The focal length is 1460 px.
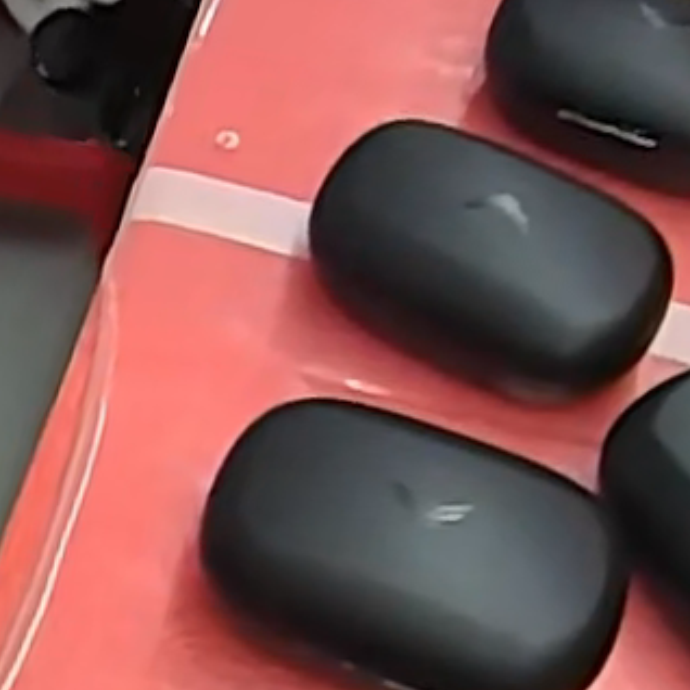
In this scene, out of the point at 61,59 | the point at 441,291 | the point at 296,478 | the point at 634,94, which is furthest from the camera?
the point at 61,59

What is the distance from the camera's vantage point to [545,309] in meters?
0.34

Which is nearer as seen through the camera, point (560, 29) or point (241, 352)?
point (241, 352)

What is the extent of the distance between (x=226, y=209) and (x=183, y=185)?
1.5 centimetres

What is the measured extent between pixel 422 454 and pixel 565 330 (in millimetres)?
55

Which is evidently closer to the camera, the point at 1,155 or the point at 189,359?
the point at 189,359

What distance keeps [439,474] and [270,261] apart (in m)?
0.10

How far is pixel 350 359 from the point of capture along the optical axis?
0.36 m

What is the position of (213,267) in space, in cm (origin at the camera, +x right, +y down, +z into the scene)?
(-3.4, -2.0, 37.8)

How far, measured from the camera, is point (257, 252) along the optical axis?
381 mm

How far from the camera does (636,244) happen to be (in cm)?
34.5

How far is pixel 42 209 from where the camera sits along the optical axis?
1.37 m

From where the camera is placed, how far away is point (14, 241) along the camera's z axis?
140.6cm

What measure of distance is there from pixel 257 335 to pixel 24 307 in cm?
110.7

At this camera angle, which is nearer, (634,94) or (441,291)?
(441,291)

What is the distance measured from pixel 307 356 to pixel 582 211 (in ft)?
0.25

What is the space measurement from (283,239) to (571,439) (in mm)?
92

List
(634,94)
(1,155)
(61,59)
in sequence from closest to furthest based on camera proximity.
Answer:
(634,94) → (61,59) → (1,155)

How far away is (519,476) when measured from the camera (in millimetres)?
304

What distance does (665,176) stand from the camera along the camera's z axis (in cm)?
40.2

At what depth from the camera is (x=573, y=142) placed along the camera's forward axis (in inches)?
15.80

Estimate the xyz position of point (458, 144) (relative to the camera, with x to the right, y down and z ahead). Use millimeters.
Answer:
(28, -50, 365)

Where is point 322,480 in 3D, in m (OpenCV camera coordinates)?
(-0.005, 0.028, 0.301)
